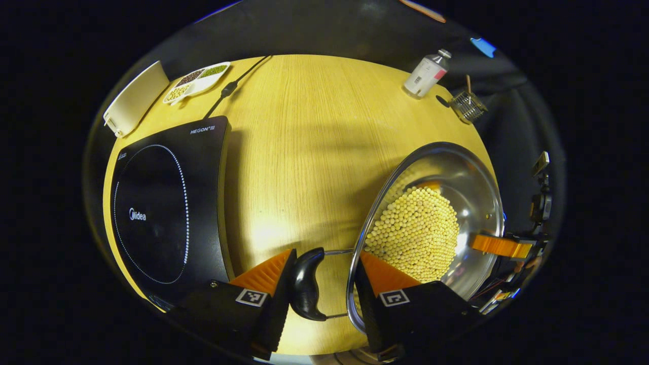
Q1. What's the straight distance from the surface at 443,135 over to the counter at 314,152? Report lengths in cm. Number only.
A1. 28.7

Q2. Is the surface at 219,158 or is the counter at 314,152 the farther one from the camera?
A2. counter at 314,152

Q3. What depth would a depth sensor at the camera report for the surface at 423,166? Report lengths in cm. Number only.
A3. 15.4

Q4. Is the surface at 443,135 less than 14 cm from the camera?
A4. No

